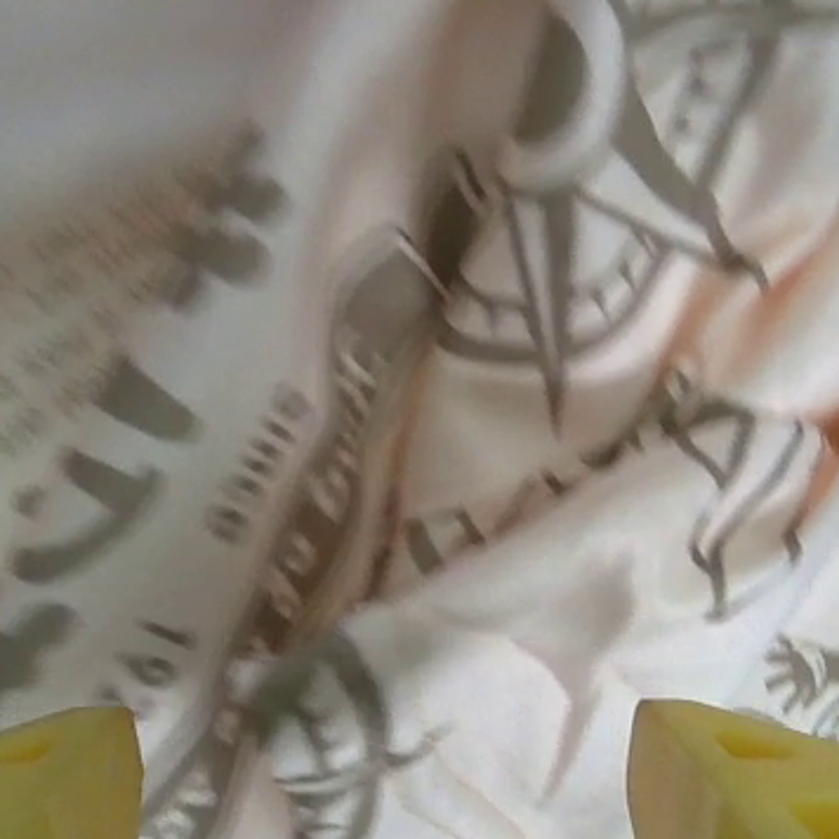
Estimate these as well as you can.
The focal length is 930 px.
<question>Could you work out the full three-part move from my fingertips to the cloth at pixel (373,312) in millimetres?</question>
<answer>left: 1, up: 29 and forward: 51</answer>
